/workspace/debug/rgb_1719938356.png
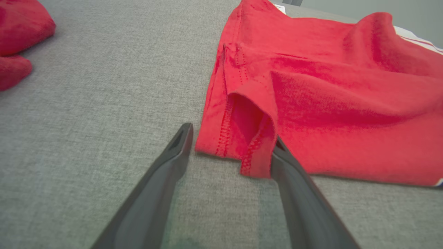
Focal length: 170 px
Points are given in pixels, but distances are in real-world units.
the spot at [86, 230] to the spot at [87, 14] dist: 20.3 centimeters
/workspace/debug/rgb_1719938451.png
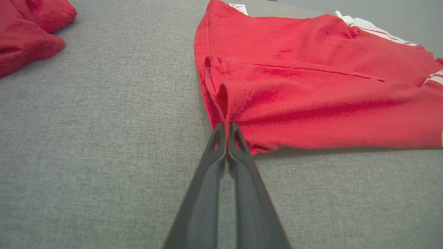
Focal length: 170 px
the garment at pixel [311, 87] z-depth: 17.3 centimeters
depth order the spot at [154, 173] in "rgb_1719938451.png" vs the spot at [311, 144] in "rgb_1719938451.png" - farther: the spot at [311, 144] in "rgb_1719938451.png"
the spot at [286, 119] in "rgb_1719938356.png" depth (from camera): 11.2 centimeters
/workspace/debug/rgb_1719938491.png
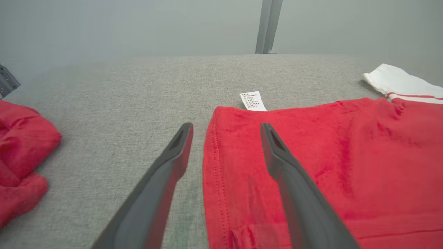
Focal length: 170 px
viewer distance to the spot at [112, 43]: 55.6 centimeters
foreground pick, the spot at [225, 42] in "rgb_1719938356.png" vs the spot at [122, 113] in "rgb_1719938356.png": the spot at [122, 113] in "rgb_1719938356.png"
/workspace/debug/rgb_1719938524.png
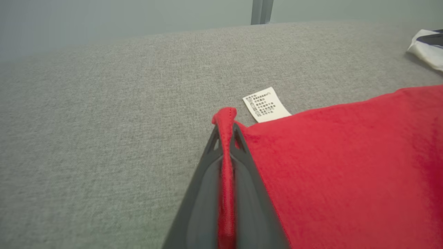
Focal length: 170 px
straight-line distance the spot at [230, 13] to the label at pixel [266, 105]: 49.3 centimeters
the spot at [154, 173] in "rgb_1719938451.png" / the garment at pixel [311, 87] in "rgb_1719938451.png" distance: 16.5 centimeters
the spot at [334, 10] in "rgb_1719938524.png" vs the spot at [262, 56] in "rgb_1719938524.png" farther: the spot at [334, 10] in "rgb_1719938524.png"
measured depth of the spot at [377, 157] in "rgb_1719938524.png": 9.9 centimeters
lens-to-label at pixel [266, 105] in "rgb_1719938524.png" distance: 12.9 centimeters
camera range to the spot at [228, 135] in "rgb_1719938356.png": 10.2 centimeters
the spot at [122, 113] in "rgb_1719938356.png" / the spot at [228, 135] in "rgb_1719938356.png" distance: 6.9 centimeters
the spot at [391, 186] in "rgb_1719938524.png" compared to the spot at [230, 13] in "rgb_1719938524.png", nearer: the spot at [391, 186] in "rgb_1719938524.png"
